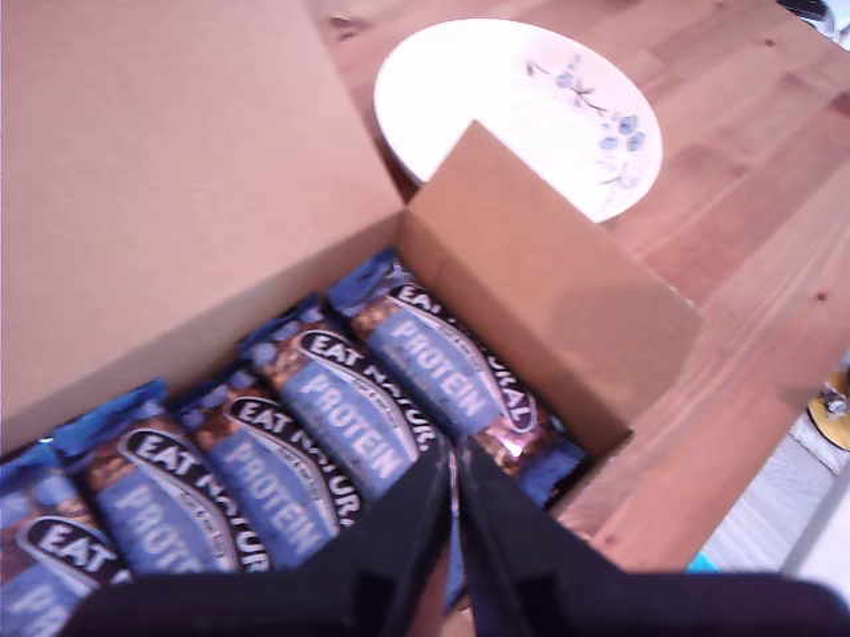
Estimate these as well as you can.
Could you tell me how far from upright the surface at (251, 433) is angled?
83°
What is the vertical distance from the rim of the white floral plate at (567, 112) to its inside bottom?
0.03 metres
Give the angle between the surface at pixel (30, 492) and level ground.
21°
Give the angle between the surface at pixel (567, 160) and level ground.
3°
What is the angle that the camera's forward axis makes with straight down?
32°
